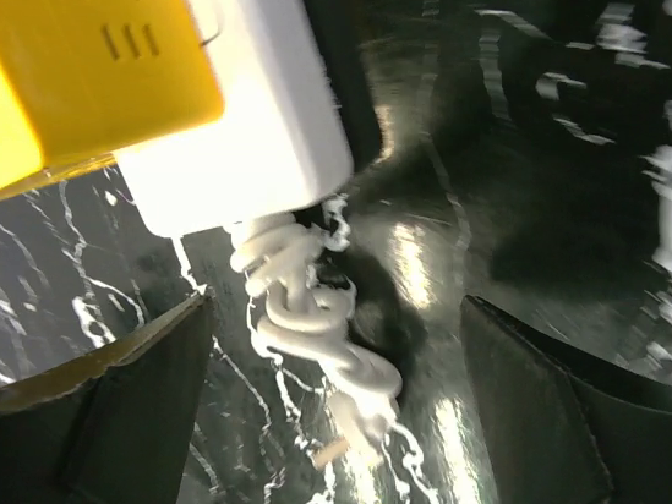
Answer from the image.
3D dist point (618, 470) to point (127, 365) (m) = 0.085
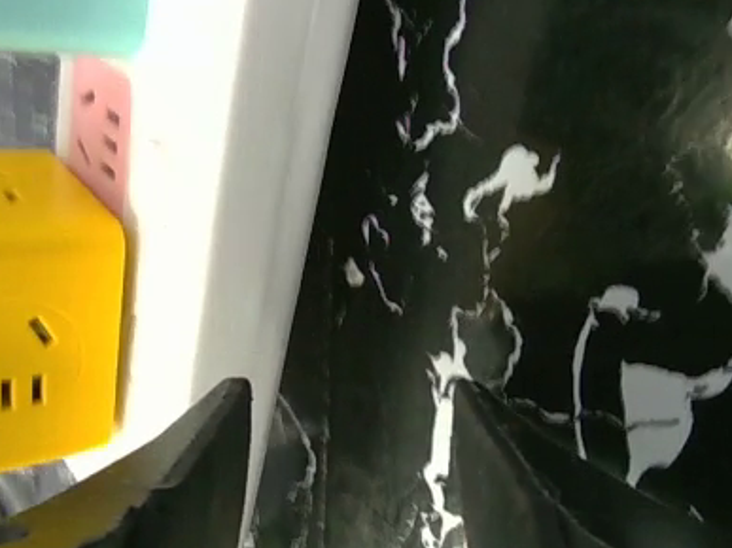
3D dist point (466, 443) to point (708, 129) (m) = 0.064
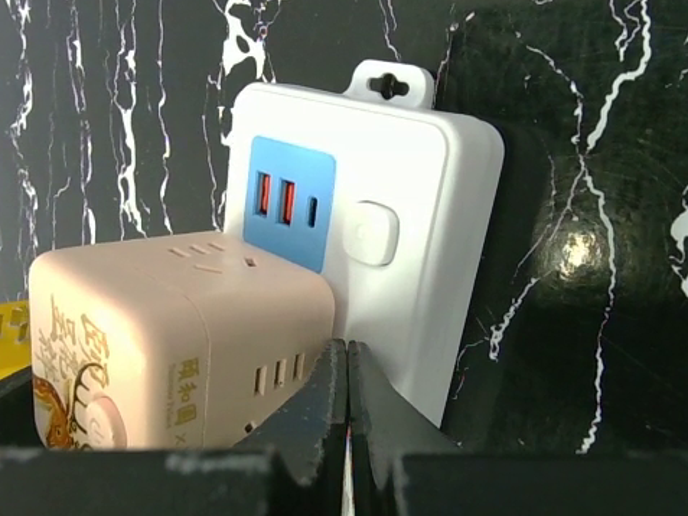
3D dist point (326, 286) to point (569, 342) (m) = 0.064
